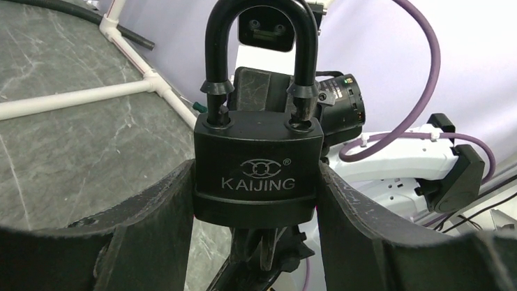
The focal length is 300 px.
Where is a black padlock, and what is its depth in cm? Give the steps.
Position in the image: (257, 146)
Opposite edges: (207, 103), (315, 105)
Span in the image = √((315 − 207)² + (105 − 103)²) = 108 px
True span ≈ 4.2 cm
Depth = focal length × true span ÷ span in the image = 300 × 4.2 ÷ 108 = 11.7 cm
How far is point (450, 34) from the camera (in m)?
0.591
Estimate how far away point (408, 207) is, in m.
0.430
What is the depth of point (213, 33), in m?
0.110
